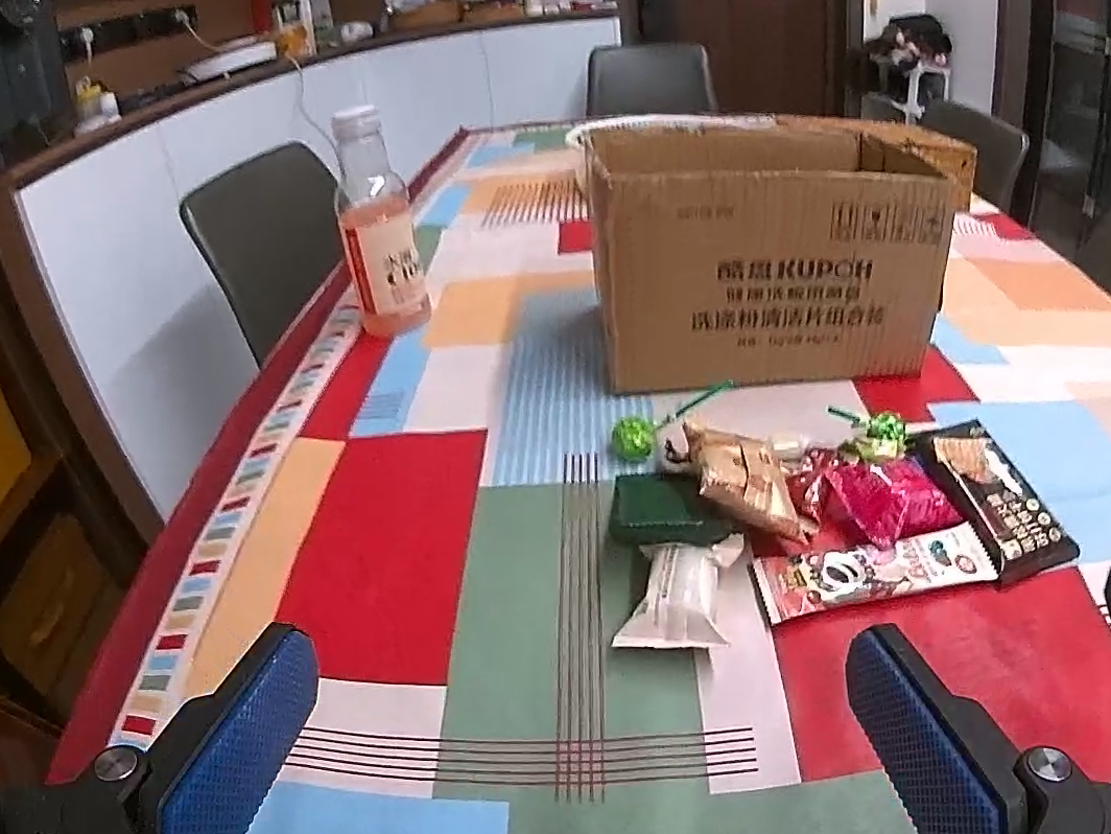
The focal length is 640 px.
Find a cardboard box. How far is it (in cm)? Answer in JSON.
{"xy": [748, 252], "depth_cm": 36.1}
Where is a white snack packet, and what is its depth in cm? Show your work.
Pixel: (679, 610)
Edges: (675, 647), (680, 544)
Size in the image = √((680 - 675)² + (647 - 544)²) = 103 px
Physical size ≈ 4.6 cm
Distance = focal length · physical size / size in the image = 640 · 4.6 / 103 = 28.6 cm
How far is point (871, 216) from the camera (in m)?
0.34
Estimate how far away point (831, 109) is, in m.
2.30
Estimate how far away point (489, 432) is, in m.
0.41
